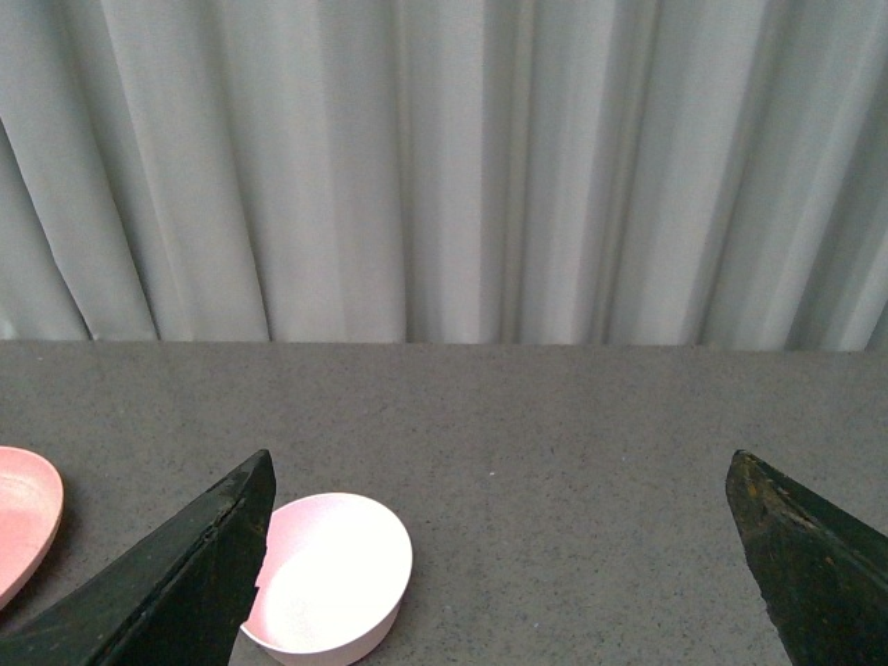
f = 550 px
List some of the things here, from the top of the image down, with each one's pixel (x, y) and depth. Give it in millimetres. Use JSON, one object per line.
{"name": "pink bowl", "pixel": [31, 489], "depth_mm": 467}
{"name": "pink bowl", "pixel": [332, 580], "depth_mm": 408}

